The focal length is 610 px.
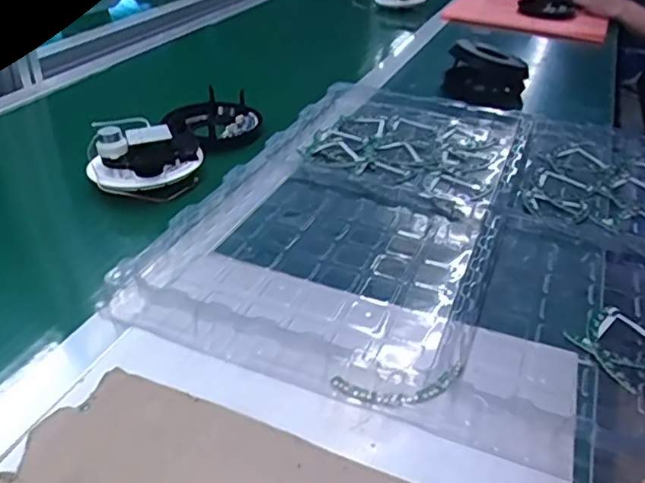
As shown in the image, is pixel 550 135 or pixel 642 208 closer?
pixel 642 208

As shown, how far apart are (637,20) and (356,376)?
945 millimetres

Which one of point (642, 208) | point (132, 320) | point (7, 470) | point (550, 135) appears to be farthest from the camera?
point (550, 135)

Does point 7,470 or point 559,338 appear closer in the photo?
point 7,470

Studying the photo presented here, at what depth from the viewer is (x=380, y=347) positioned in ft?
1.56

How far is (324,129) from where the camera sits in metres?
0.79

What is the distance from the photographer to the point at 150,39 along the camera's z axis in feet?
3.64

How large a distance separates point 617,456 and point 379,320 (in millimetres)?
196

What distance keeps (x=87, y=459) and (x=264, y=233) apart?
0.28 m

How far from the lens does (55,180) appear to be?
1041 mm

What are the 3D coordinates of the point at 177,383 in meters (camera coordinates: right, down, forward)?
(-0.105, 0.103, 0.441)

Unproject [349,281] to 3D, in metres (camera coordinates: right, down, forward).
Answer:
(0.024, 0.036, 0.546)

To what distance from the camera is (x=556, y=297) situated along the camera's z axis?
540 millimetres

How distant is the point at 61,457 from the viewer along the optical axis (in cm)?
38.5

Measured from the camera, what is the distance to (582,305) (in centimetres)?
53.0

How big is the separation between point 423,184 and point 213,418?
0.38 meters

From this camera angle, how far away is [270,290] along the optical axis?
1.747 feet

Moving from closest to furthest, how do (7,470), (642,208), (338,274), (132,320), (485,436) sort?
(7,470)
(485,436)
(132,320)
(338,274)
(642,208)

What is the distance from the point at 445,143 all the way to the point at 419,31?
65.9 centimetres

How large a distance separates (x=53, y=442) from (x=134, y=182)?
0.31 meters

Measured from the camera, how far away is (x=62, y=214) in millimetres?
1079

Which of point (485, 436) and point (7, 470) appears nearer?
point (7, 470)

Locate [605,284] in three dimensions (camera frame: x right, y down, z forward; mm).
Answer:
(255, 39, 552)
